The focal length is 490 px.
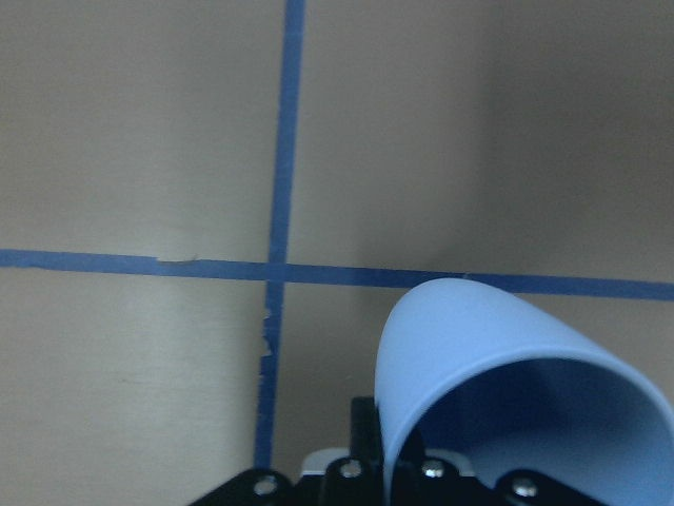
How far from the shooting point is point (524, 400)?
7.84 inches

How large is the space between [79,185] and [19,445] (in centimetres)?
14.5

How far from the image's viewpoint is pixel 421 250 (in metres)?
0.253

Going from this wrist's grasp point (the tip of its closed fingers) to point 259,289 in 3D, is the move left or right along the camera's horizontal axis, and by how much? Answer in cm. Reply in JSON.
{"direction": "left", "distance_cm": 5.5}

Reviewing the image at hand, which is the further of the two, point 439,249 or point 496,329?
point 439,249

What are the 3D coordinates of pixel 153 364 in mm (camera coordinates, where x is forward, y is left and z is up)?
(258, 100, -59)

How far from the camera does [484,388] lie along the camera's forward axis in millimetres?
212

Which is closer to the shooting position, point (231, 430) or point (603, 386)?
point (603, 386)

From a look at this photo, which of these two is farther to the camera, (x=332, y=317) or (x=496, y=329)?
(x=332, y=317)

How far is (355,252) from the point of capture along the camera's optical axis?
253 mm

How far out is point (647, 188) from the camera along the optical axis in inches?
9.89

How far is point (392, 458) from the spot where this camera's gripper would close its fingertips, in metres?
0.040

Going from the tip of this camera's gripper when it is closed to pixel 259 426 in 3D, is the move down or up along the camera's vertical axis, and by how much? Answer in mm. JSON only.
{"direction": "down", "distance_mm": 36}

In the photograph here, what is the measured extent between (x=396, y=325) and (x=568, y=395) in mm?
72

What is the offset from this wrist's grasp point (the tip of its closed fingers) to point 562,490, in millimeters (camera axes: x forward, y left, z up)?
(-57, -36, 7)

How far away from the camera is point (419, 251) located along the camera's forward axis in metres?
0.253

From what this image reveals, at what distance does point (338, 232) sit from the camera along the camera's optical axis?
25.1 cm

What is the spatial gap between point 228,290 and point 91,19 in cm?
14.8

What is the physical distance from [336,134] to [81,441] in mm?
213

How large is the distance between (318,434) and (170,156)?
166 mm

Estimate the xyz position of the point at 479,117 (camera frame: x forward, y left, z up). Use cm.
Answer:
(24.6, -7.0, 6.8)

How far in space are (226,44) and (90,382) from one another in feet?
0.618

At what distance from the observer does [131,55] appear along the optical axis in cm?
23.9

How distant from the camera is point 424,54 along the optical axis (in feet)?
0.792

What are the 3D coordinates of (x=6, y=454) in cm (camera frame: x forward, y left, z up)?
(26.2, 18.2, -11.0)
